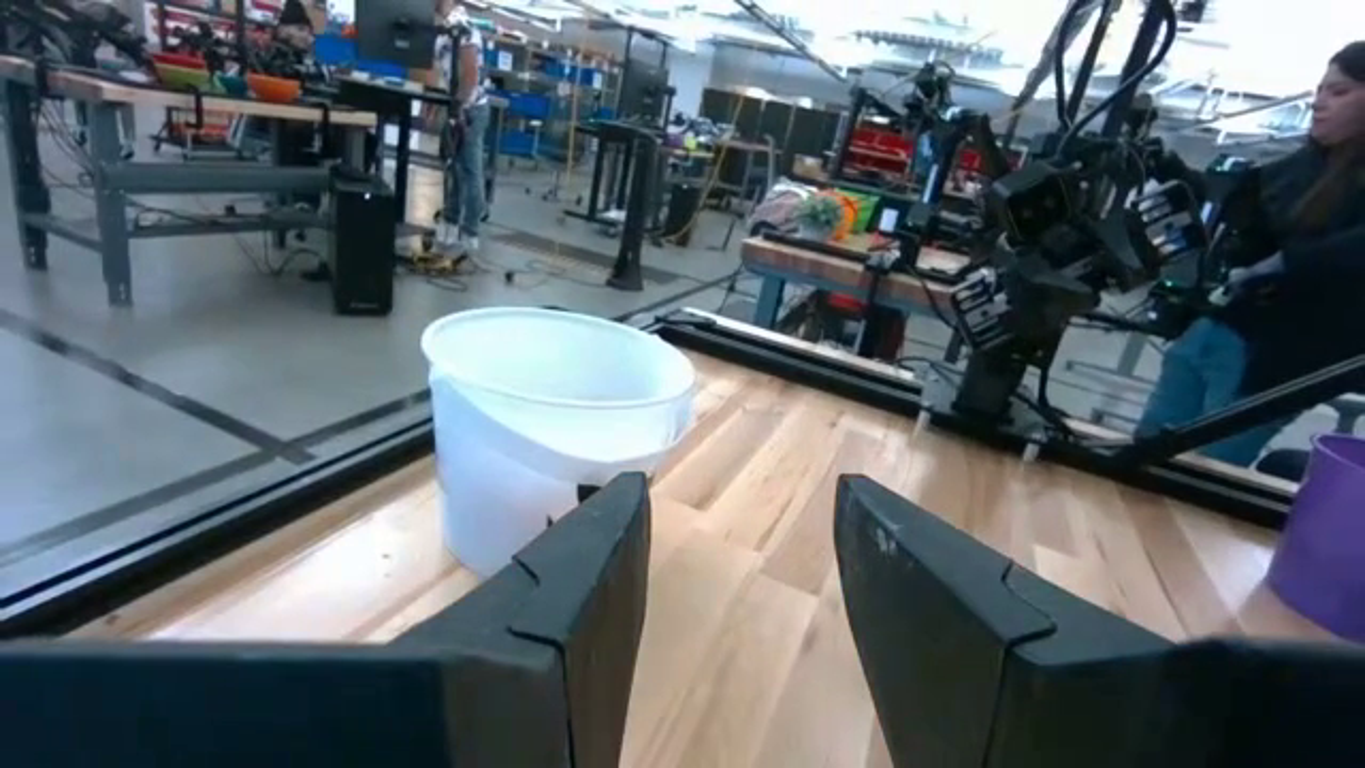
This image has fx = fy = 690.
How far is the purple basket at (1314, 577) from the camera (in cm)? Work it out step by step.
Physical size: about 13.2 cm
Edges: (1315, 438), (1315, 621)
Size in the image = 621 - 438 = 183 px
Depth = focal length * physical size / size in the image = 690 * 13.2 / 183 = 49.8 cm
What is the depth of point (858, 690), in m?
0.344
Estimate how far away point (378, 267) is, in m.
3.322
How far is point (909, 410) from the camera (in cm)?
74.5
